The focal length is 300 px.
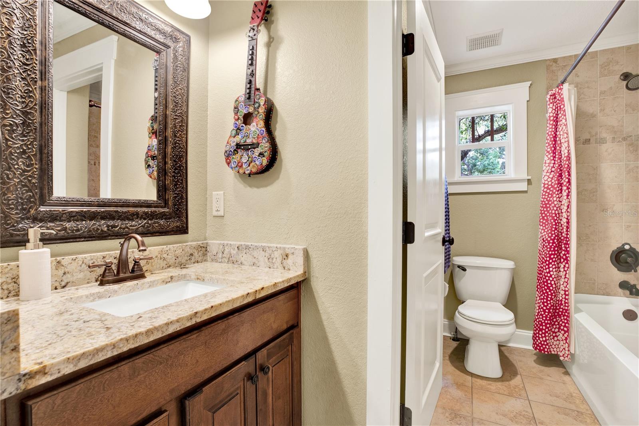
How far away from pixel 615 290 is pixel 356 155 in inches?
97.4

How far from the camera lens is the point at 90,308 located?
31.2 inches

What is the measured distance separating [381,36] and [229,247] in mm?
1117

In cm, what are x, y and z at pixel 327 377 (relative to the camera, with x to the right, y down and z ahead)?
(3, 68, 123)

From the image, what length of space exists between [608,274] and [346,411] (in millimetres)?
2372

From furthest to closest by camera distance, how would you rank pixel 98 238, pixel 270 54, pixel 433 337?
pixel 433 337
pixel 270 54
pixel 98 238

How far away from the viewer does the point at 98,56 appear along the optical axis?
1128 millimetres

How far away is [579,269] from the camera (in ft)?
7.79

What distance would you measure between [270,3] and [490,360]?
2509mm

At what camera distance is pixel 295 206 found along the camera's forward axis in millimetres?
1305

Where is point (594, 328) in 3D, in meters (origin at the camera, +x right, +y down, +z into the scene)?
(1.68, 0.71, 1.83)

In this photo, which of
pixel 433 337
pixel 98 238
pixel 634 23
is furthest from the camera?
pixel 634 23

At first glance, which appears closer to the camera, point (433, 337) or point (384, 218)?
point (384, 218)

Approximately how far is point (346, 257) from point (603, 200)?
2357 millimetres

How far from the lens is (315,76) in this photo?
127 centimetres

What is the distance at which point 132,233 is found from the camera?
1193 millimetres

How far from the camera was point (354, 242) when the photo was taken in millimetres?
1183

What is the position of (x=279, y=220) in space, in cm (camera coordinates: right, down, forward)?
(-18, 3, 134)

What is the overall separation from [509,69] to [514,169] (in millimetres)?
874

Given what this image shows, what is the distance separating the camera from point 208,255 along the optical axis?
1.52 m

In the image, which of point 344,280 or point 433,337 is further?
point 433,337

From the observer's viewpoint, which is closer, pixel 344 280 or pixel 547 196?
pixel 344 280

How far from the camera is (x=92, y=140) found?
1.11 meters
